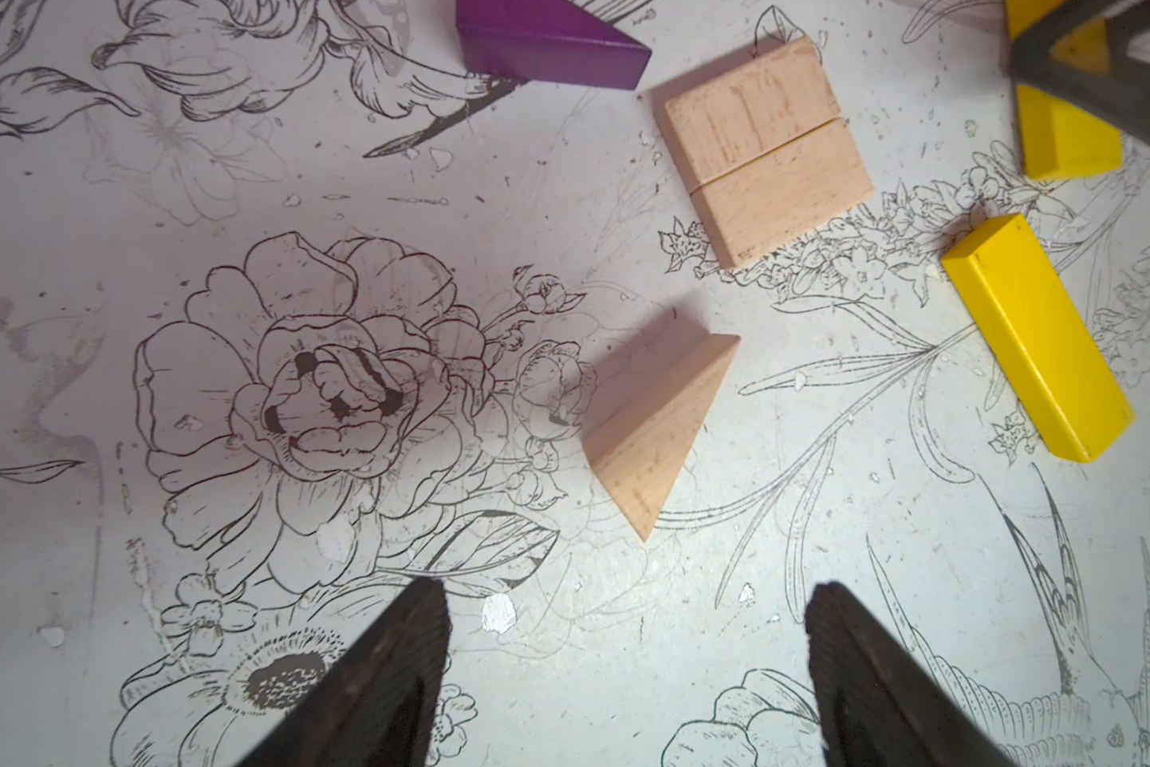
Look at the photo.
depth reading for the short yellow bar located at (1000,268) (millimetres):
202
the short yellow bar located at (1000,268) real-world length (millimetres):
95
